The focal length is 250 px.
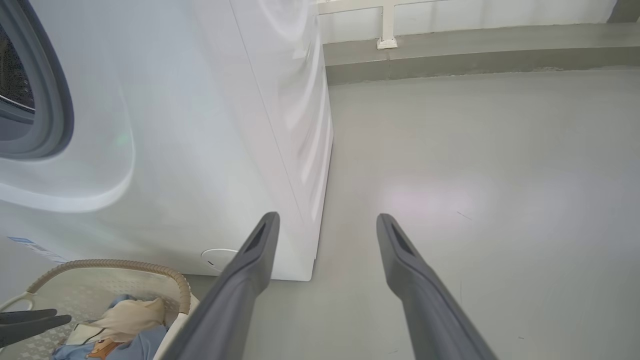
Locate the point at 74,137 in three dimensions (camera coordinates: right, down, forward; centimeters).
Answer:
(-24.2, -4.1, 23.4)

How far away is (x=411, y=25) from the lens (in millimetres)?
972

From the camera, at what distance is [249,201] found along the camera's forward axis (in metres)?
0.245

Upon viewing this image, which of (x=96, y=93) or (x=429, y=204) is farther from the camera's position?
(x=429, y=204)

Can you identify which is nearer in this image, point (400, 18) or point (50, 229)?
point (50, 229)

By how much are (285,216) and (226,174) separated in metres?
0.086

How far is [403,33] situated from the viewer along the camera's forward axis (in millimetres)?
991

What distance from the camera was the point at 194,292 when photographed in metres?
0.411

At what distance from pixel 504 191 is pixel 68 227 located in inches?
28.97

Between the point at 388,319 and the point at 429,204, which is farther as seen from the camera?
the point at 429,204

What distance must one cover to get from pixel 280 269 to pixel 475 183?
0.418 m

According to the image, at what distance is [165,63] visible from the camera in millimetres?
152

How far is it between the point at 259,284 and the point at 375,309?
344 millimetres

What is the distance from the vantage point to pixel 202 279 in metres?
0.428

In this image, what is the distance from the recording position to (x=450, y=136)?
619 mm

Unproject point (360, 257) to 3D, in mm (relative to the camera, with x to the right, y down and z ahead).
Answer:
(69, 135, 426)

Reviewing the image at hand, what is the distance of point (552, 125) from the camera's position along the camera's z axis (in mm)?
587
